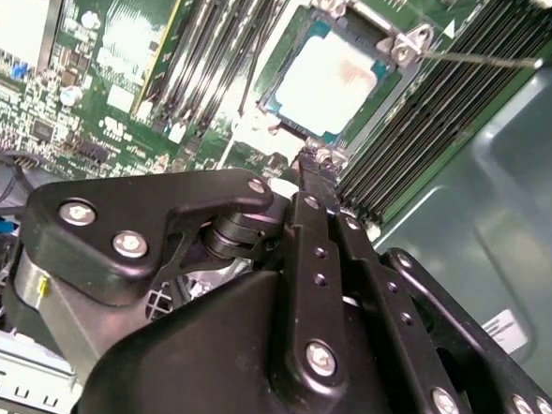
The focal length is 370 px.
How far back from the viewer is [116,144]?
0.231 meters

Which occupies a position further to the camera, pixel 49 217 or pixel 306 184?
pixel 306 184

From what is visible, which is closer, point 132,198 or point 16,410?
point 132,198

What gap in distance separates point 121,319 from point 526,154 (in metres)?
0.195

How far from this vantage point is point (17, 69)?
201mm

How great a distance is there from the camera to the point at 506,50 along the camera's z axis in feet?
0.606

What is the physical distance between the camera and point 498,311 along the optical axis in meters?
0.154

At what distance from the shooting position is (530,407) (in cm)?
8.0

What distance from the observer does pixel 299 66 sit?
190 millimetres

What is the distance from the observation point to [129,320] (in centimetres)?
7.0

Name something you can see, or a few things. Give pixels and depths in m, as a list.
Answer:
- cpu (332, 80): 0.193 m

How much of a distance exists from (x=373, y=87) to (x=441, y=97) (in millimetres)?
40

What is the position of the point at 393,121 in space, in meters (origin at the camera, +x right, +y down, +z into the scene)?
(0.067, -0.049, 0.211)

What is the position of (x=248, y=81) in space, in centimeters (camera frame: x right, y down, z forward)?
(-1.5, -6.7, 20.0)

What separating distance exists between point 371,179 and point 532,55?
0.341ft

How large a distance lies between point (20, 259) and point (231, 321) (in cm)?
4.4

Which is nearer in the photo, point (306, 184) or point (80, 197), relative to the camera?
point (80, 197)

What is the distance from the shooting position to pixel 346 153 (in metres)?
0.224
